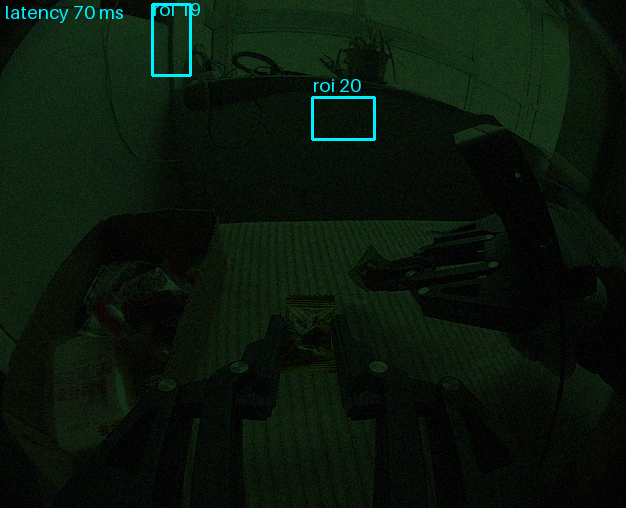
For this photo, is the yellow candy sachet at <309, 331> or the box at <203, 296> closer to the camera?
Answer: The yellow candy sachet
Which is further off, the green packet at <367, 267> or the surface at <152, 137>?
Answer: The surface at <152, 137>
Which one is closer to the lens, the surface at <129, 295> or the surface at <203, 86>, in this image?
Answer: The surface at <129, 295>
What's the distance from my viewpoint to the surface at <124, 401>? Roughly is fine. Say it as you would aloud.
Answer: Ten centimetres
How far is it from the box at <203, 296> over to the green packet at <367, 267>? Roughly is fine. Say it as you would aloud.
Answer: Thirteen centimetres
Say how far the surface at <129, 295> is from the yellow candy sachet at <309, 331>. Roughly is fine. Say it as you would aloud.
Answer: Thirteen centimetres
